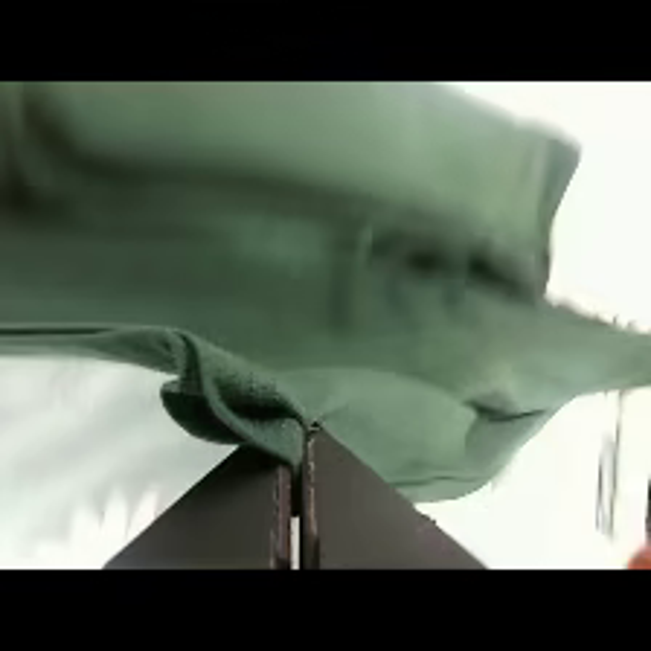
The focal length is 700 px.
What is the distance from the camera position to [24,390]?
0.277m

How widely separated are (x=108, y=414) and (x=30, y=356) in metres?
0.047

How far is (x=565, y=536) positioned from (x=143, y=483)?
681 millimetres

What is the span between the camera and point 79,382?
11.70 inches

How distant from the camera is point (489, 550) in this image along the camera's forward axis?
676 mm

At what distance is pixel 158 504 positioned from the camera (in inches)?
13.18

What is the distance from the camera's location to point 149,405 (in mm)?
327

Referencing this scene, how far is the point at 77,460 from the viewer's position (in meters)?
0.298

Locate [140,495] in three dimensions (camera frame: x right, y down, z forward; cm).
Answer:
(-7.6, 7.4, 32.6)

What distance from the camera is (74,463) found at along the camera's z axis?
0.297 m

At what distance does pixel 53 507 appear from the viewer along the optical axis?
0.291 meters

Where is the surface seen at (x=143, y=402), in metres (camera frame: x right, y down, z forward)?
(-0.074, 0.030, 0.325)

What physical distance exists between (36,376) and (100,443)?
44 mm

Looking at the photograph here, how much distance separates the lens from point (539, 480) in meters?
0.772

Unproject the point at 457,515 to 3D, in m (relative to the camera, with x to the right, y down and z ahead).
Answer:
(0.136, 0.158, 0.616)

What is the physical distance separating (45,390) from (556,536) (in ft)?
2.336
